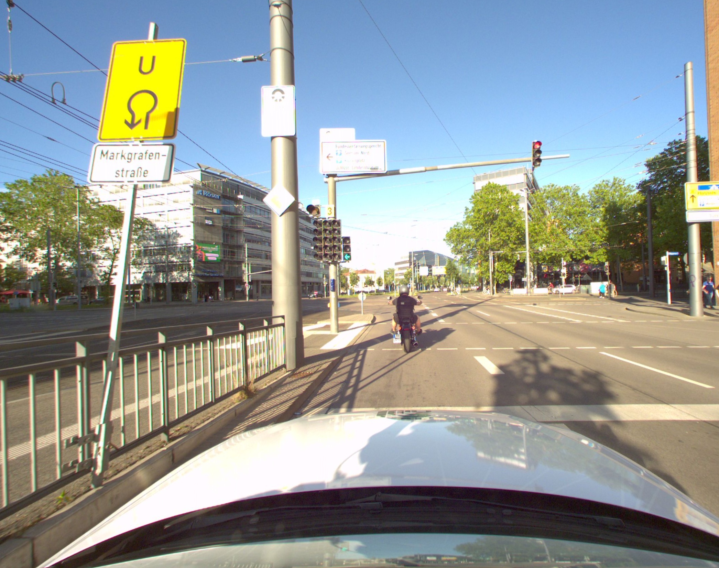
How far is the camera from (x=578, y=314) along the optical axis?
15.8 m

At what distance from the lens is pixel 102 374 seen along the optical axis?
6.75 m

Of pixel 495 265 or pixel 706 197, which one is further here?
pixel 495 265

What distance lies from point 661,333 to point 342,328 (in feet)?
34.6

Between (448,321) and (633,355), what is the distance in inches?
314

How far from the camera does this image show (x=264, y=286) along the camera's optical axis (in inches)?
3219

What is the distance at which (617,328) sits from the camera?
10731 millimetres

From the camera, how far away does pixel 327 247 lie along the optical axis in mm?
11233

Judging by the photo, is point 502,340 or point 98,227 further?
point 98,227

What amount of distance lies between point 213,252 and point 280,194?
67045 millimetres

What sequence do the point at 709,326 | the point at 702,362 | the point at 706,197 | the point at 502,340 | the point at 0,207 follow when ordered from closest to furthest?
the point at 702,362, the point at 502,340, the point at 709,326, the point at 706,197, the point at 0,207

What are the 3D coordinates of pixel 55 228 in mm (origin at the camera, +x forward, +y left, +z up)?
(52092, 41671, 7610)

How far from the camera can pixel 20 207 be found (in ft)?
166

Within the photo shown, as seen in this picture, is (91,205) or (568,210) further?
(91,205)

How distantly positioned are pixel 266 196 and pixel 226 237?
226 ft

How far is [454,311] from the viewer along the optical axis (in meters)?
19.7

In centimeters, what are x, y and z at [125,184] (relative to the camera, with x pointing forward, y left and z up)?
(284, 179, 77)

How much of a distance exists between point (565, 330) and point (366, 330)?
6.85m

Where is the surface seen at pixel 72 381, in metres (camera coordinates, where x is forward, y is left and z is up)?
(6.33, 4.82, -1.63)

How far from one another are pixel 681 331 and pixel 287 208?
12419 mm

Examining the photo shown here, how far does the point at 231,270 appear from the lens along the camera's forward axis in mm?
74649

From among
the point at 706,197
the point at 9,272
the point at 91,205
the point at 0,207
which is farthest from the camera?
the point at 9,272

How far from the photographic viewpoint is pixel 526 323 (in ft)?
43.0
